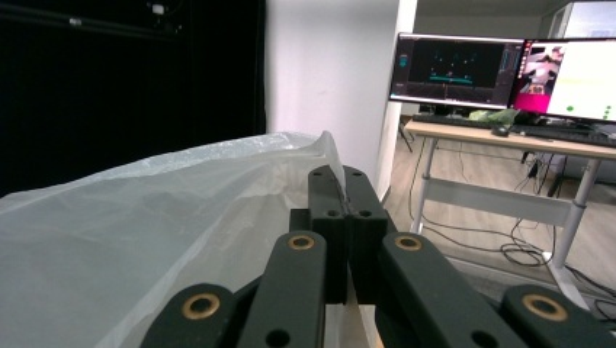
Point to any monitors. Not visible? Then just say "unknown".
(501,71)
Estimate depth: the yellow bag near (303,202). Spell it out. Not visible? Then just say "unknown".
unknown
